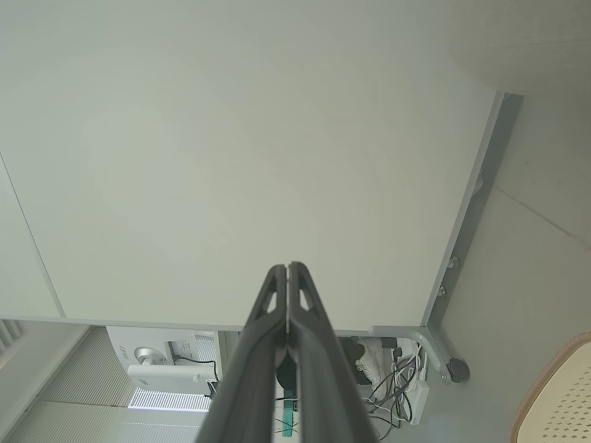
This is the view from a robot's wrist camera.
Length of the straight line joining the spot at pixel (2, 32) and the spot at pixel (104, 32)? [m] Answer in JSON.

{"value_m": 0.197}

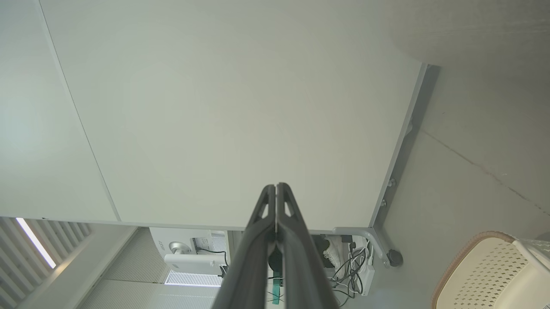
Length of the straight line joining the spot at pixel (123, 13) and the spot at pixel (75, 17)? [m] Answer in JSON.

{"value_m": 0.134}

